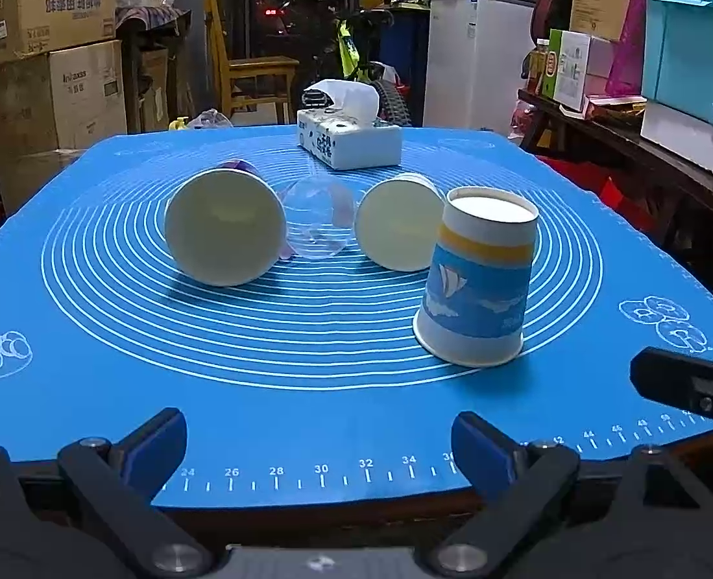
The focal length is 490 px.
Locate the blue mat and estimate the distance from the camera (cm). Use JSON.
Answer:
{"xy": [126, 384], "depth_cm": 23.7}

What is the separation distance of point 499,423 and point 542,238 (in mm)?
251

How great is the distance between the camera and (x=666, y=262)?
0.408 m

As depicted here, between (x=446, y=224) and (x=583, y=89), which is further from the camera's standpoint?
(x=583, y=89)

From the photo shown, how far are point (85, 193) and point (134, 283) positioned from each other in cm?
24.1

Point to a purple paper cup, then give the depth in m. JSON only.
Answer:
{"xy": [224, 225], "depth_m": 0.309}

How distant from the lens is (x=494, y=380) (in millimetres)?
258

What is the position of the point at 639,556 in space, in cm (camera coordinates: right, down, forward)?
(4.1, 3.7, 5.2)

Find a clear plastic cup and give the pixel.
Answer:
(318, 218)

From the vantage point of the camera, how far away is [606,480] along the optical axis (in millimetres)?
84

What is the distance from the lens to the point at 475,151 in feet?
2.242

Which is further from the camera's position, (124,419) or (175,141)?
(175,141)

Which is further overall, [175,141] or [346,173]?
[175,141]

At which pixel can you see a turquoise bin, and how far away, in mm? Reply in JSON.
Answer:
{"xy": [704, 47], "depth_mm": 651}

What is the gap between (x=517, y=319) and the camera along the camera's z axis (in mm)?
262

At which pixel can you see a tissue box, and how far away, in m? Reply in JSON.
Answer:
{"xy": [350, 137], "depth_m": 0.541}

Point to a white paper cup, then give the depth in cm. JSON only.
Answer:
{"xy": [399, 222], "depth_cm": 34.2}

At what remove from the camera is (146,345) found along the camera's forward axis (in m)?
0.266

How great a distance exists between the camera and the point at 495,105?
5.324 ft

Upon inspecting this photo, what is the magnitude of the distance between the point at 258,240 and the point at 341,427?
0.148 meters

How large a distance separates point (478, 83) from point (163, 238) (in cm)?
151.1

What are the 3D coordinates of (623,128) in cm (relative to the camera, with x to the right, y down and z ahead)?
(63.9, -38.4, 98.3)

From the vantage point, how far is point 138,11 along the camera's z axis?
1.167 meters
